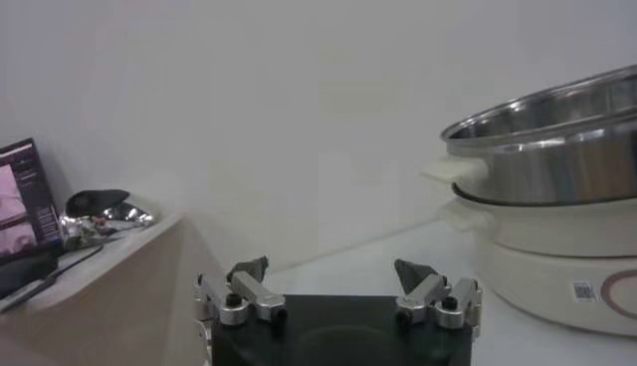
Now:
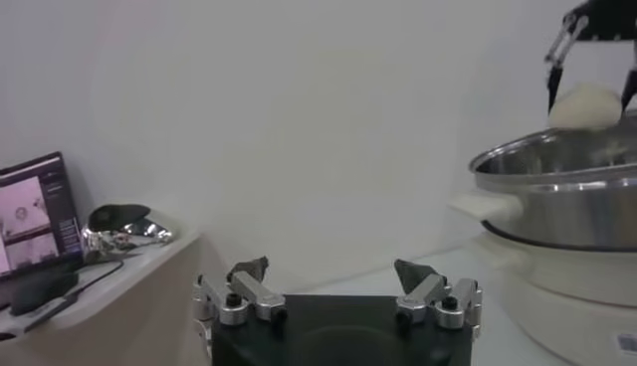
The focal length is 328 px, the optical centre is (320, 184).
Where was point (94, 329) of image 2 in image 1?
[79, 316]
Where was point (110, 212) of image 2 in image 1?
[89, 198]
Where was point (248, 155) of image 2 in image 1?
[227, 135]
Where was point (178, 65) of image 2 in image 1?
[150, 44]
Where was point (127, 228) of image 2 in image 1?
[107, 213]
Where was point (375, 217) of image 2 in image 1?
[356, 193]
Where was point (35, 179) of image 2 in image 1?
[7, 167]
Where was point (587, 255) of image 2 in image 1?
[547, 210]
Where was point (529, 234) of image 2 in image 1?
[495, 195]
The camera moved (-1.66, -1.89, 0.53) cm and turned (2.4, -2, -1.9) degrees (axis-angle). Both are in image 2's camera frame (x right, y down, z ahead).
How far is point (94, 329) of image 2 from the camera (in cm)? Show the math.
In image 1: (79, 316)
Lens distortion: small
With the camera's turn undone = (79, 316) rotated by (-2.4, 2, 1.9) degrees = (88, 321)
Parallax in y = 321 - 329 = -8 px, too small to triangulate
Estimated depth ≈ 80.3 cm
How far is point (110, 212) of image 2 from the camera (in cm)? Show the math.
In image 1: (89, 198)
Lens distortion: small
With the camera's turn undone = (89, 198) rotated by (-2.4, 2, 1.9) degrees = (105, 204)
Parallax in y = 204 - 212 = -8 px, too small to triangulate
Estimated depth ≈ 68.0 cm
